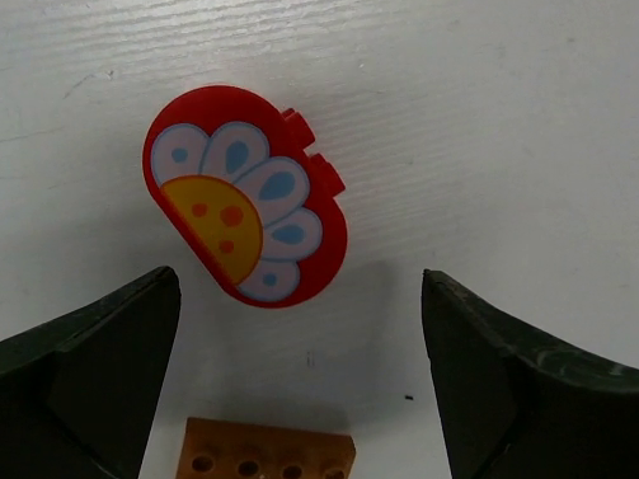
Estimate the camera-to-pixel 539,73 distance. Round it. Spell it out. Sixteen centimetres
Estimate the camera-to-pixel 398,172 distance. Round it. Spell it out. Seventeen centimetres
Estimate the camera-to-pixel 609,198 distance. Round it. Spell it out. Eighteen centimetres
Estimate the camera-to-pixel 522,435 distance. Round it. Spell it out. Eight centimetres
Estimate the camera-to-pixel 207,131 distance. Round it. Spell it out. Twelve centimetres
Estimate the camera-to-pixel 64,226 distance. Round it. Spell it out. Fifteen centimetres
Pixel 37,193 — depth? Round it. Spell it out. Fifteen centimetres
